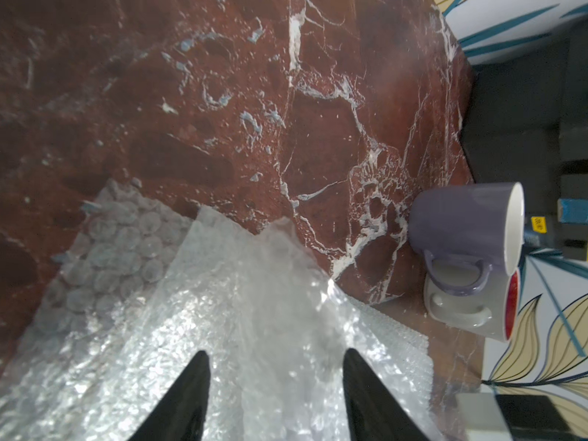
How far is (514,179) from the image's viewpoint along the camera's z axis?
412 millimetres

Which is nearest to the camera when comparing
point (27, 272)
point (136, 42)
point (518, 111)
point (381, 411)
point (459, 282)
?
point (381, 411)

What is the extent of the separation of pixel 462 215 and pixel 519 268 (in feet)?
1.67

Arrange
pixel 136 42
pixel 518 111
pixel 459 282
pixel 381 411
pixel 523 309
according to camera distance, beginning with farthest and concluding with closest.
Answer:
pixel 523 309 → pixel 518 111 → pixel 459 282 → pixel 136 42 → pixel 381 411

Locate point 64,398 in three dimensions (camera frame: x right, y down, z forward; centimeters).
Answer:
(-9.6, 6.9, 9.6)

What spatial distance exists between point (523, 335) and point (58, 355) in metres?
0.81

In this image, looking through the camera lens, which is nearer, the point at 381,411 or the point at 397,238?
the point at 381,411

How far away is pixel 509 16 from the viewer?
0.36 m

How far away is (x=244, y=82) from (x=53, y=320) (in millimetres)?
144

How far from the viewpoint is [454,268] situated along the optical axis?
0.27 m

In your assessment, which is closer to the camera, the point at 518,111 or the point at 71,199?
the point at 71,199

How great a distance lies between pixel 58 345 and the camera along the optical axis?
94 mm

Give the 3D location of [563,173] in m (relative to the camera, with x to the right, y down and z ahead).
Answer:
(0.363, -0.060, 0.362)

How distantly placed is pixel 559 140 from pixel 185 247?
43.1cm

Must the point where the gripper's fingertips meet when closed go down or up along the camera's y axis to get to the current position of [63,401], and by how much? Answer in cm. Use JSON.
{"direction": "down", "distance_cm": 2.1}

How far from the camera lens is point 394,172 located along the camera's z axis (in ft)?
0.90

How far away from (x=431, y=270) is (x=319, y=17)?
0.25 metres

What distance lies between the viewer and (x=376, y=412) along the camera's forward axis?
6.7 centimetres

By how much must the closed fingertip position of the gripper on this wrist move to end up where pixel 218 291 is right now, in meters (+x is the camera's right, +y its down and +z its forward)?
(-0.036, -0.012, 0.044)

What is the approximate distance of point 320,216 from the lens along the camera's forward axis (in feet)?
0.65

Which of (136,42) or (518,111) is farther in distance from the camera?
(518,111)

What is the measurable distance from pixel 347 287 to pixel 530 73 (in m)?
0.40

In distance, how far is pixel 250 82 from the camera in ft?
0.49

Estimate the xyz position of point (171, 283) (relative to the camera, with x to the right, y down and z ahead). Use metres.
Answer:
(-0.064, 0.031, 0.123)

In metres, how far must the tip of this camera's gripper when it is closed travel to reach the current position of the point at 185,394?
0.04

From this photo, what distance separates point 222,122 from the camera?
137mm

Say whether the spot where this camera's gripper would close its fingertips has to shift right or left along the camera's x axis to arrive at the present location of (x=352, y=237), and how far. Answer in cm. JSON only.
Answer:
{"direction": "right", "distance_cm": 6.0}
